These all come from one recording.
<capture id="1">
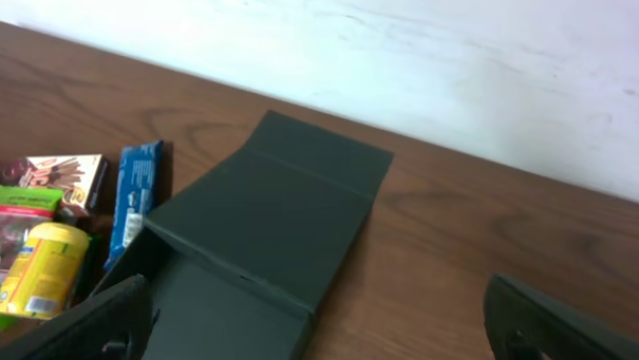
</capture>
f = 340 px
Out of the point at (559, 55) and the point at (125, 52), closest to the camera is the point at (559, 55).
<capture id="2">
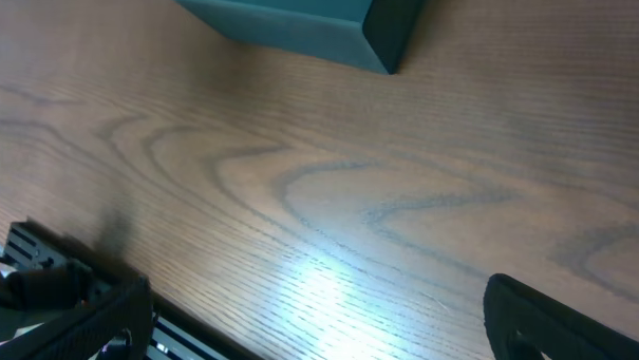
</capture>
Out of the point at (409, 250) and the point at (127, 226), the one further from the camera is the point at (127, 226).
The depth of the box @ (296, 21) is 252 mm.
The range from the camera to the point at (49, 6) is 580 mm.
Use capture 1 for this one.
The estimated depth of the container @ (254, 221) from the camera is 379 mm.
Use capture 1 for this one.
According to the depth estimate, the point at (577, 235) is 409 mm from the camera.
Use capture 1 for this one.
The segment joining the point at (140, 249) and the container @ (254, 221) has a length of 123 mm.
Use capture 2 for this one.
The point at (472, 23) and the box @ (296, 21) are 141 mm apart.
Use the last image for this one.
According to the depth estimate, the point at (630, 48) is 228 mm from the camera.
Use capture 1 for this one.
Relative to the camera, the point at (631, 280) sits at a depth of 381 mm.
